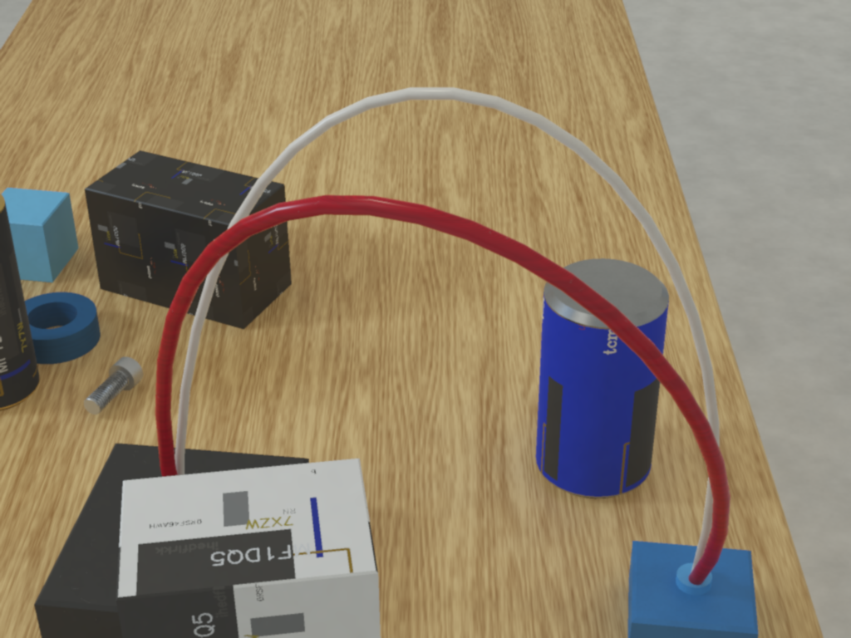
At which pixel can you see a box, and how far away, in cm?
[173,228], 90.8 cm

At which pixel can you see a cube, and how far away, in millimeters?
(41,232), 955 millimeters

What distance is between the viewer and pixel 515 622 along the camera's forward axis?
2.317 feet

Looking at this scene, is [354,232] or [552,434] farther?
[354,232]

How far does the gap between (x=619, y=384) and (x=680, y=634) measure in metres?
0.14

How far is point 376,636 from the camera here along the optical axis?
0.53m

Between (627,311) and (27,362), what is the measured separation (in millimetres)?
371

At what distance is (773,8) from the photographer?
10.276 ft

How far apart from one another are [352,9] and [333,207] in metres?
0.93

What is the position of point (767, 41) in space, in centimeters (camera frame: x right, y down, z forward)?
(72.7, -59.1, 297.8)

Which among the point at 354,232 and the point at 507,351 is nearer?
the point at 507,351

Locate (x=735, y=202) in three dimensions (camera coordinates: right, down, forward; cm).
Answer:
(53.0, -19.9, 239.1)

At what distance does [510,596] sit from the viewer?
72.2cm

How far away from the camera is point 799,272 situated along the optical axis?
2.20 metres

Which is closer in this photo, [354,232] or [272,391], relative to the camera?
[272,391]

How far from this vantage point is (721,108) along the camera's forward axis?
270.2cm

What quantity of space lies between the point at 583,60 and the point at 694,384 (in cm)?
50.6

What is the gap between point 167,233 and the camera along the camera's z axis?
912mm

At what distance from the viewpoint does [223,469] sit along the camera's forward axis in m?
0.74
